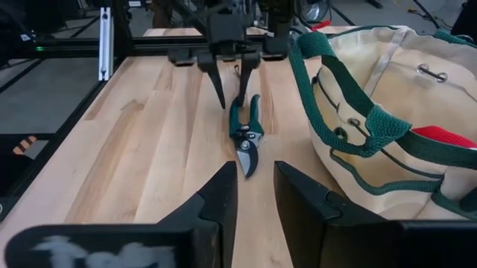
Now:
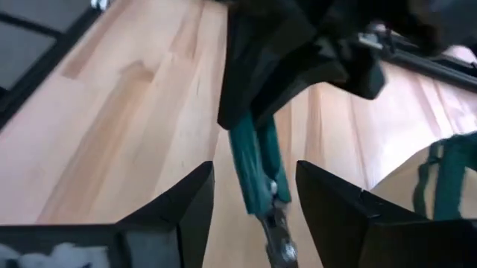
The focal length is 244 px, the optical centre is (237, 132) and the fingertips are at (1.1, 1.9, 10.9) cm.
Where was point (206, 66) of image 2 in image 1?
[180, 93]
